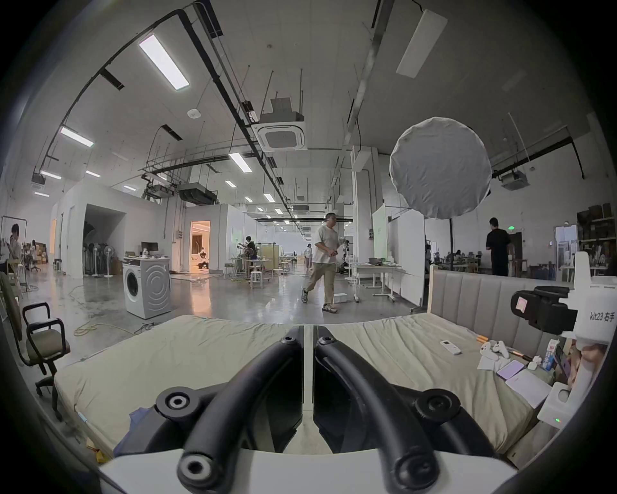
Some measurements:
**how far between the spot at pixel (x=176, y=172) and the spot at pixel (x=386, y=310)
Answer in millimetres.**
About 9056mm.

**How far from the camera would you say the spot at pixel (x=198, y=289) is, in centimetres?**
About 424.3cm.

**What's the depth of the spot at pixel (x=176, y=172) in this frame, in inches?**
About 246.5in.

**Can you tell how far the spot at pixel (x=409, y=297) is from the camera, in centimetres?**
About 305.6cm.

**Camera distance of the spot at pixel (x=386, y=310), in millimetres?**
About 2834mm.

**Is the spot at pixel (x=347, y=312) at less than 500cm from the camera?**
Yes.

